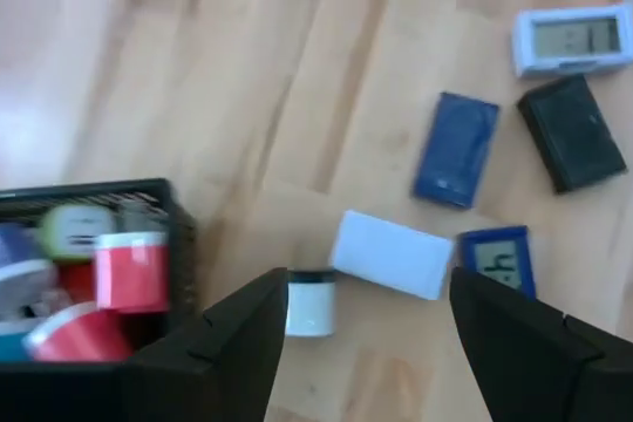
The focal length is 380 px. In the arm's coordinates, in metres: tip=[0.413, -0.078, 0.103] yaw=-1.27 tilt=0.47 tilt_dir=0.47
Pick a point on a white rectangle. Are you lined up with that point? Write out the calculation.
White rectangle: pixel (392, 254)
Where the gripper would land: (372, 269)
Offset right in the picture ~ 0.011 m
Offset up in the picture ~ 0.008 m
Picture right, in the arm's axes = (cos(yaw), sin(yaw)) = (cos(-1.27), sin(-1.27)) = (0.296, -0.955)
Picture up, in the arm's axes = (-sin(yaw), cos(yaw)) = (0.955, 0.296)
Move = offset right * picture right + offset up * picture up = 0.011 * (0.296, -0.955) + 0.008 * (0.955, 0.296) = (0.011, -0.008) m
Goal = tip + move = (0.413, -0.078) + (0.011, -0.008) = (0.424, -0.086) m
Length of the move = sqrt(0.011**2 + (-0.008)**2) = 0.014 m
Lined up (within 0.02 m)? 0.014 < 0.02, so yes
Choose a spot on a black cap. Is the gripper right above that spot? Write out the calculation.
Black cap: pixel (312, 276)
Where the gripper would land: (372, 269)
Offset right in the picture ~ -0.032 m
Offset up in the picture ~ -0.003 m
Picture right, in the arm's axes = (cos(yaw), sin(yaw)) = (cos(-1.27), sin(-1.27)) = (0.296, -0.955)
Picture up, in the arm's axes = (-sin(yaw), cos(yaw)) = (0.955, 0.296)
Move = offset right * picture right + offset up * picture up = -0.032 * (0.296, -0.955) + (-0.003) * (0.955, 0.296) = (-0.012, 0.030) m
Goal = tip + move = (0.413, -0.078) + (-0.012, 0.030) = (0.401, -0.048) m
Length of the move = sqrt((-0.012)**2 + 0.030**2) = 0.032 m
Lined up (within 0.02 m)? 0.032 >= 0.02, so no
